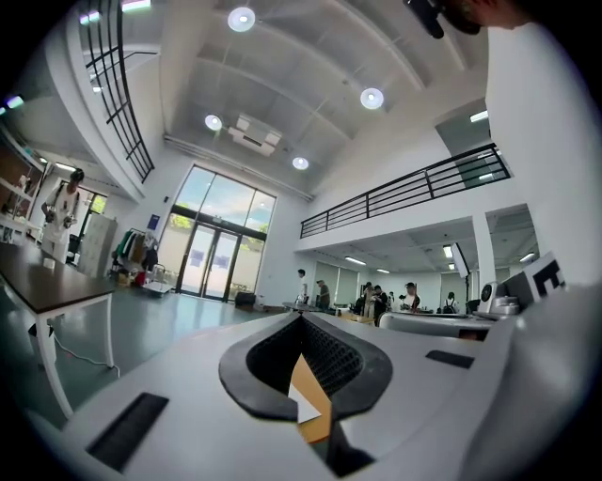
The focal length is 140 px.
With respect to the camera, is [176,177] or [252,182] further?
[252,182]

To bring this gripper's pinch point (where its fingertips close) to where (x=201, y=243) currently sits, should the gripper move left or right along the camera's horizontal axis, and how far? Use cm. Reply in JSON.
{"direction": "left", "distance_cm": 283.6}

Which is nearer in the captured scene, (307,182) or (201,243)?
(201,243)

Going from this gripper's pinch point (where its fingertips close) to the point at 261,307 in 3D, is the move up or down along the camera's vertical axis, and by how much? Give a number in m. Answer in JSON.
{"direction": "down", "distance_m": 1.850}

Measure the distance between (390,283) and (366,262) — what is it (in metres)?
1.644

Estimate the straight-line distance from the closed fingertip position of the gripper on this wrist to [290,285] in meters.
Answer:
4.871

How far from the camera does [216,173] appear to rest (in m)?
4.094

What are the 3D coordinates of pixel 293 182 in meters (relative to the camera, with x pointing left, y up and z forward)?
(0.160, 2.290, 5.099)

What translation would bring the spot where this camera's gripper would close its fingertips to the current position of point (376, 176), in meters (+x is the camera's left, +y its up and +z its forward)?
(-1.854, 1.659, 2.839)

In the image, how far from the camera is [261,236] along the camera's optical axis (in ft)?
15.333

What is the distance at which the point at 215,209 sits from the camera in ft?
13.186

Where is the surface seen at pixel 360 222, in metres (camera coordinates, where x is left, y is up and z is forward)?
(-1.380, 0.474, 2.979)

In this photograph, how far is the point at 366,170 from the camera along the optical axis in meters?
3.231

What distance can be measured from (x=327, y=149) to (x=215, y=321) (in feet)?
18.206

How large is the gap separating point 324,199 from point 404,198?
100.66 inches

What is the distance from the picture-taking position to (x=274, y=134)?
3.227m

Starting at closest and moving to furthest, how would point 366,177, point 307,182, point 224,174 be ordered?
point 366,177, point 224,174, point 307,182

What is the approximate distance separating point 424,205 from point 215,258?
5.110 m

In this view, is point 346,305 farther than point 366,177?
Yes

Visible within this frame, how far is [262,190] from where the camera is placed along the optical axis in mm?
4805

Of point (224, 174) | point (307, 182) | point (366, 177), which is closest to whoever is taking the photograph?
point (366, 177)

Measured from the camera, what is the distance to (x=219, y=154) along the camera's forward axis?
3572 millimetres

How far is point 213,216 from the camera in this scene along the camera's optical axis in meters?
3.962

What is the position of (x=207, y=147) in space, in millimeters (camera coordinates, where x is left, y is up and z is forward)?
(2858, 3024, 3543)

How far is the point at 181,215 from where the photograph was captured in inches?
135.61

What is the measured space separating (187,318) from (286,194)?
15.534 feet

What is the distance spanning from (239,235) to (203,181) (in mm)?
2126
